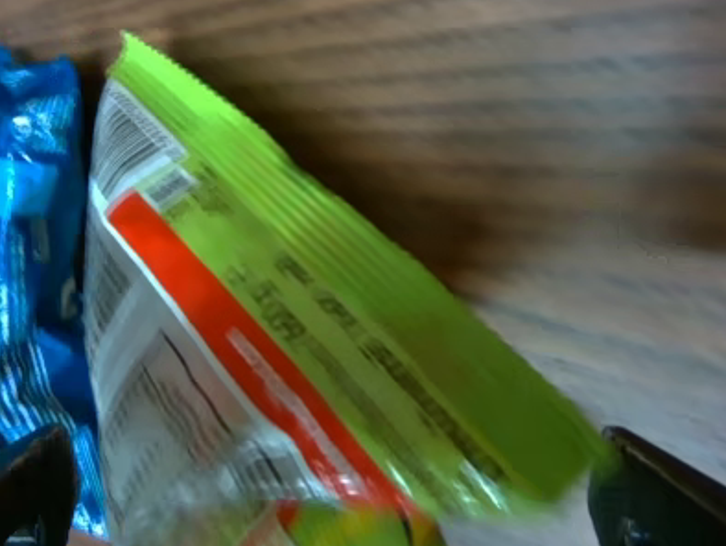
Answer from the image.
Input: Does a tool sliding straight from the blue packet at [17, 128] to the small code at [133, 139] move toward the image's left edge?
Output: no
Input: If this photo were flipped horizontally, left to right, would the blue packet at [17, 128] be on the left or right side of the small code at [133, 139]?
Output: right
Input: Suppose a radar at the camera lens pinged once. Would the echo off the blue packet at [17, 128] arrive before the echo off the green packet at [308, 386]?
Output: no
